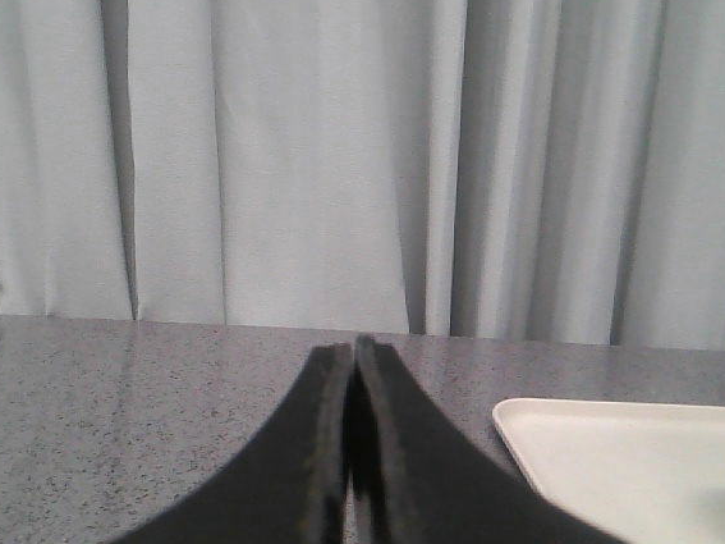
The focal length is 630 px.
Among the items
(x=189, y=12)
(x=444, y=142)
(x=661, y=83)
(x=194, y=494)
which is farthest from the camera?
(x=661, y=83)

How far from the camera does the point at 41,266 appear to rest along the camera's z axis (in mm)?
619

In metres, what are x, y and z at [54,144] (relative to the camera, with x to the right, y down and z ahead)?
(-0.289, -0.120, 0.583)

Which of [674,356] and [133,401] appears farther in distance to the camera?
[674,356]

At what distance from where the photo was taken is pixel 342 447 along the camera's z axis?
0.092m

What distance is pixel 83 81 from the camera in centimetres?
57.2

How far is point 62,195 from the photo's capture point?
595 millimetres

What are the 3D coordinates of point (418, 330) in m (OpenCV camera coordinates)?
(0.060, 0.063, 0.674)

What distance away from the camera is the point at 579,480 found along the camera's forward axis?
38.0 centimetres

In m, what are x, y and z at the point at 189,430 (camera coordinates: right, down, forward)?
(-0.112, 0.102, 0.411)

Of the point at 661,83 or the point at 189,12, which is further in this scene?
the point at 661,83

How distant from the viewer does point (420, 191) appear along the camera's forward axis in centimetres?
64.6

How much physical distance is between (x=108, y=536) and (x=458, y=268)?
0.457 m

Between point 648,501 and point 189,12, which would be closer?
point 648,501

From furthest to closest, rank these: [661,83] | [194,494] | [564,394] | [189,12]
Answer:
[661,83] → [189,12] → [564,394] → [194,494]

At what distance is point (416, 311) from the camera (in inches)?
26.42

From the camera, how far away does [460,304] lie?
0.691 metres

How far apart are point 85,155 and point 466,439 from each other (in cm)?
58.9

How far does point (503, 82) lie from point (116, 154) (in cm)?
39.1

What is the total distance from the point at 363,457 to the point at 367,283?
54.3cm

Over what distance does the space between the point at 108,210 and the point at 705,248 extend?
60.8 centimetres

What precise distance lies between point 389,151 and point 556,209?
0.644 ft

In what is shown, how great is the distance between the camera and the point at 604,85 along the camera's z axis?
2.063 ft
